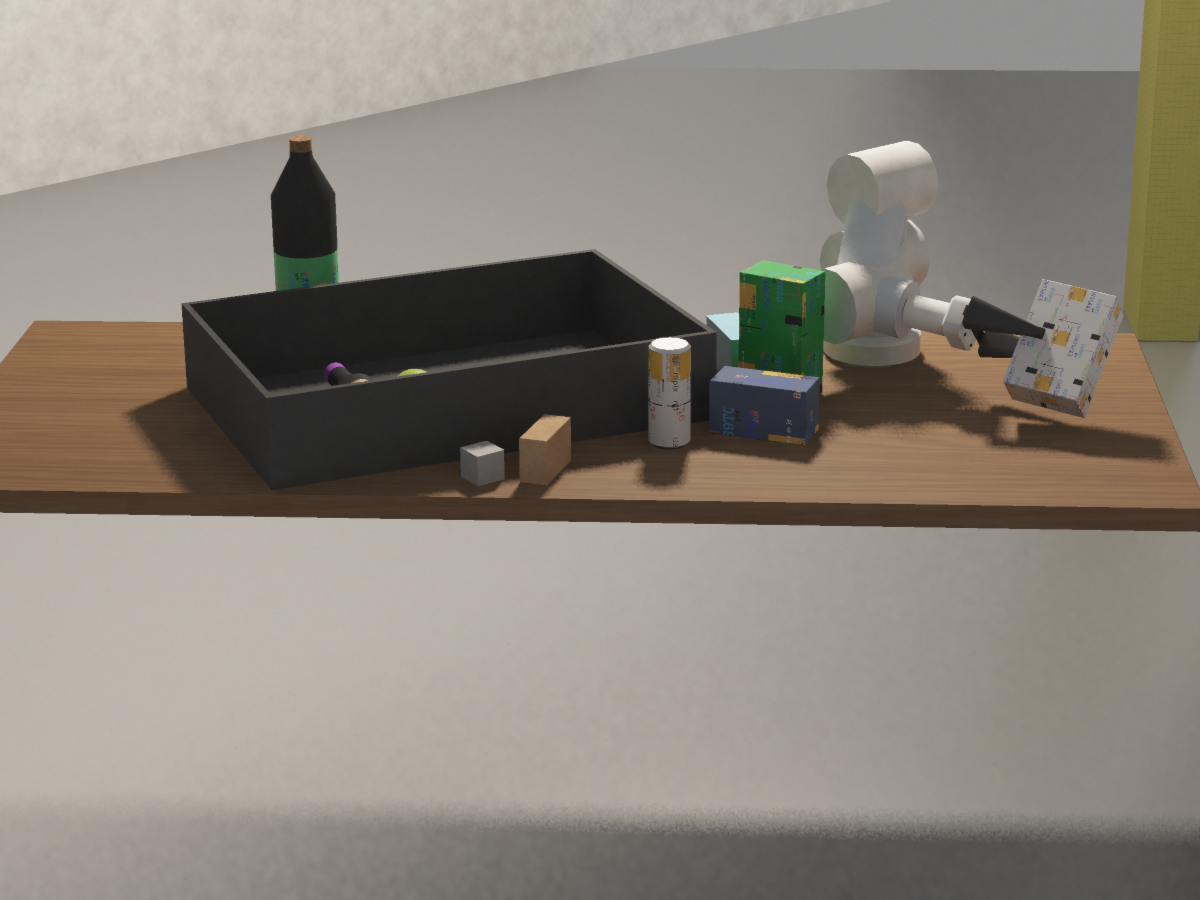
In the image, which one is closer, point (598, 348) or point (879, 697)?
point (598, 348)

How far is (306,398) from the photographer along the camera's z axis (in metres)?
3.19

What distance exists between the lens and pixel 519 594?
4401 mm

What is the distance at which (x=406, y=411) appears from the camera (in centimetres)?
324.6

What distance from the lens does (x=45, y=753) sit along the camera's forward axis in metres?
3.88

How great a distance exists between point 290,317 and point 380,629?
853 mm

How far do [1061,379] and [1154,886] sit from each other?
28.02 inches

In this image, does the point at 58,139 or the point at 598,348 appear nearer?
the point at 598,348

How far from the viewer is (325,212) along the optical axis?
140.39 inches

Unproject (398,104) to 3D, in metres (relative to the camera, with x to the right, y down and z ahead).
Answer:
(-0.576, -0.987, 7.514)

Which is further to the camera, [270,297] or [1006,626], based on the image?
[1006,626]

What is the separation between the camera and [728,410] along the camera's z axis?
336.0 centimetres

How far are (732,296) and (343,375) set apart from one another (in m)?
2.53

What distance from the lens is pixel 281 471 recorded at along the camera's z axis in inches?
126.22

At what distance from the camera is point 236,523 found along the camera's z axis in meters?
4.69

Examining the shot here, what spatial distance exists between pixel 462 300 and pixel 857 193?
1.867 ft

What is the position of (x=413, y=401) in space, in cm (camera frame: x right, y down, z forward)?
(-23.0, -6.0, 324.5)
